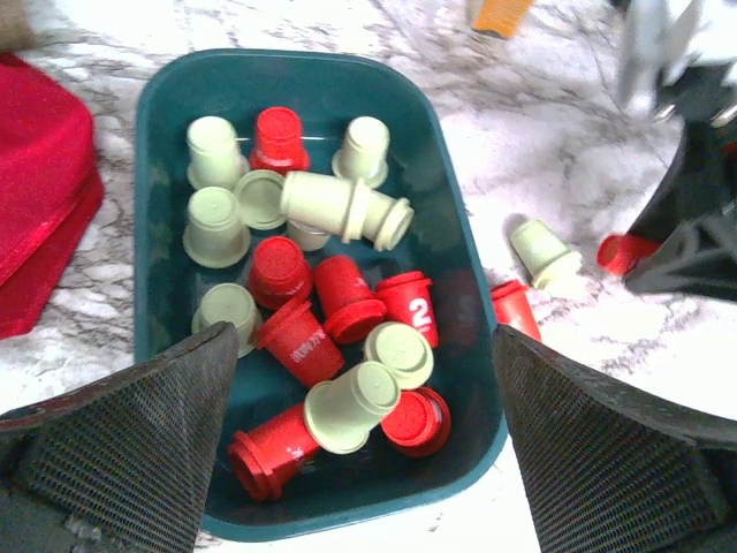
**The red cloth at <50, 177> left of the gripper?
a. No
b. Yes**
b.

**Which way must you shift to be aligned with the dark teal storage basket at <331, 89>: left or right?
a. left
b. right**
a.

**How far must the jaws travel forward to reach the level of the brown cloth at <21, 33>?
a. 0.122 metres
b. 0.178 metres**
b.

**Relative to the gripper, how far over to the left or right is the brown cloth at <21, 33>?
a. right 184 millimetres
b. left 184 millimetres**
b.

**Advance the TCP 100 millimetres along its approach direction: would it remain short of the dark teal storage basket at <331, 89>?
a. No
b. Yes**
b.

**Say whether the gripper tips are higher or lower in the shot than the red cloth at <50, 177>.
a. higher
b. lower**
b.

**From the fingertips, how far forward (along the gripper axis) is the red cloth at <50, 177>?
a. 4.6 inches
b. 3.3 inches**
a.

